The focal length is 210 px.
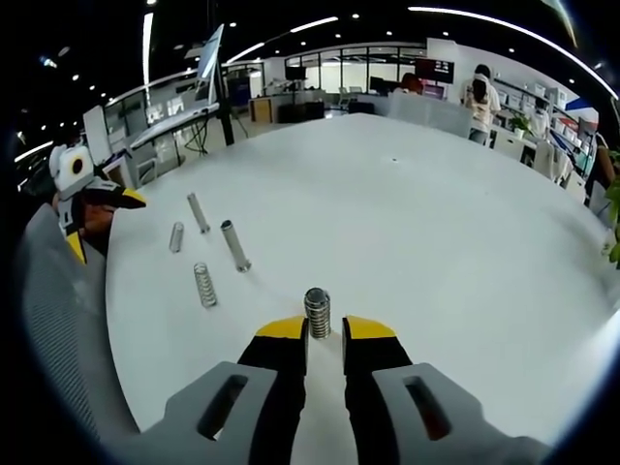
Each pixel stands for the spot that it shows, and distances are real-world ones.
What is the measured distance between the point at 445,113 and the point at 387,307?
1033 mm

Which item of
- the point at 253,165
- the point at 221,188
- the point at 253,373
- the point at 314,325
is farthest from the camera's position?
the point at 253,165

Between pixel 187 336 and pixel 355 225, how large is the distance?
22.5 cm

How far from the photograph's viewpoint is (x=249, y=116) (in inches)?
193.35

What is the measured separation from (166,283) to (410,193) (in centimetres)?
37.3

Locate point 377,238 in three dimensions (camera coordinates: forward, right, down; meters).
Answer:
(0.232, 0.069, 0.012)

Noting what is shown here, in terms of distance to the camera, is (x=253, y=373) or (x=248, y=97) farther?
(x=248, y=97)

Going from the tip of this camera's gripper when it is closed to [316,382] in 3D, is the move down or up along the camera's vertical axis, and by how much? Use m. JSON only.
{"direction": "down", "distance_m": 0.049}

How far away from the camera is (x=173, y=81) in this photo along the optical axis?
3463 millimetres

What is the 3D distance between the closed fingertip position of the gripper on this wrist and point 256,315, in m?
0.07

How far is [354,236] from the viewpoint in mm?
236

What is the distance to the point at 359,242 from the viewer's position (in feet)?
0.75

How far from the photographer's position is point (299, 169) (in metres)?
0.40

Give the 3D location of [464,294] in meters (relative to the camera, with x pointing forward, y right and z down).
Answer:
(0.161, 0.148, 0.067)

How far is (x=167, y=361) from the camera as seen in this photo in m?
0.12

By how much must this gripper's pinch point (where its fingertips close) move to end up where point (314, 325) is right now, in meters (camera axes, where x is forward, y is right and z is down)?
(0.006, -0.007, 0.006)

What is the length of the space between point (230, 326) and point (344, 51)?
6.63 metres

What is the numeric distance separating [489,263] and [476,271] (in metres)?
0.03

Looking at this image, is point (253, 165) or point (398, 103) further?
point (398, 103)

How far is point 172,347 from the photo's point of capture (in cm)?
12.9

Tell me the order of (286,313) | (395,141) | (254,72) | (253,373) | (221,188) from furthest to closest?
1. (254,72)
2. (395,141)
3. (221,188)
4. (286,313)
5. (253,373)

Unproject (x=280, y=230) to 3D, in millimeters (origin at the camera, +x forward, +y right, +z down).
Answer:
(252, -47, 2)

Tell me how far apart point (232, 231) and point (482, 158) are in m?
0.76

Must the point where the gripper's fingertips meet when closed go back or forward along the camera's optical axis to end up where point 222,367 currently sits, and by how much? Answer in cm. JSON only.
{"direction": "back", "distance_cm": 7.1}

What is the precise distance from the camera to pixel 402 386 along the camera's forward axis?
46 millimetres

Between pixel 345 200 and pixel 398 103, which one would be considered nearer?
pixel 345 200

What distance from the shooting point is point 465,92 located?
4.700 ft
